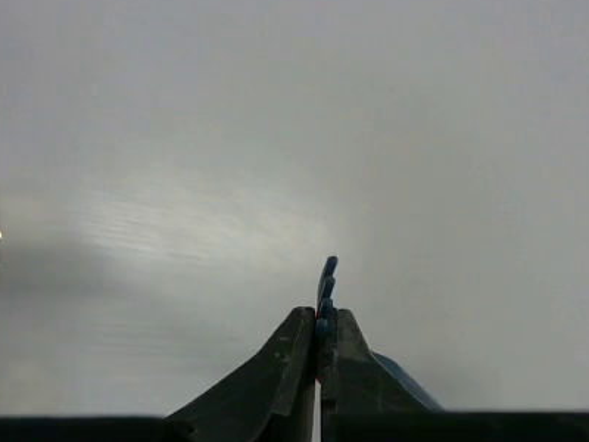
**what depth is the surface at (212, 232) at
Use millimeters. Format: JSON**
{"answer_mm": 317}

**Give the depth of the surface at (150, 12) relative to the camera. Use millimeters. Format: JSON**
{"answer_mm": 301}

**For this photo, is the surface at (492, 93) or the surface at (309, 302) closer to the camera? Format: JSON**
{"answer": "surface at (309, 302)"}

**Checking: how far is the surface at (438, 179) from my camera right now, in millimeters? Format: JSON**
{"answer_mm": 391}

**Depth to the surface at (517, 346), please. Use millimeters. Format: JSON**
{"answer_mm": 431}

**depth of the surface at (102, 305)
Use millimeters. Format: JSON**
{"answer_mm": 291}

